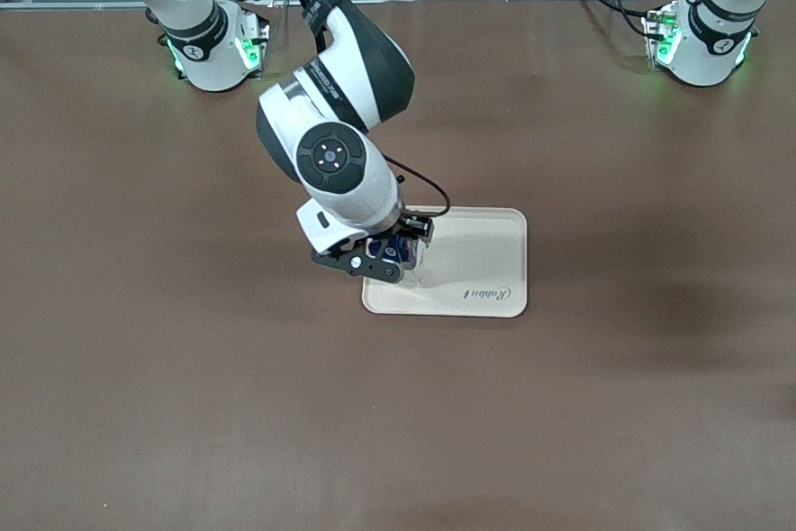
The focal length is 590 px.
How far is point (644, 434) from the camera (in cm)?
101.6
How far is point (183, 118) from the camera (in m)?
1.26
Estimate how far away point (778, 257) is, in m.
1.13
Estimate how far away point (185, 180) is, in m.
1.21
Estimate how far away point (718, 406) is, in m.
1.03
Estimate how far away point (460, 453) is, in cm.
101.3
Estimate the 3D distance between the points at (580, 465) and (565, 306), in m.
0.28
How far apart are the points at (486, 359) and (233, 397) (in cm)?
45.6
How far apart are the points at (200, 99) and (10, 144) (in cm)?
40.2
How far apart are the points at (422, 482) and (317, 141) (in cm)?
65.3
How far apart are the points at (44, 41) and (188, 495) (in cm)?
107.1
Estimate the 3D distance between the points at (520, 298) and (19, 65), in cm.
122.7
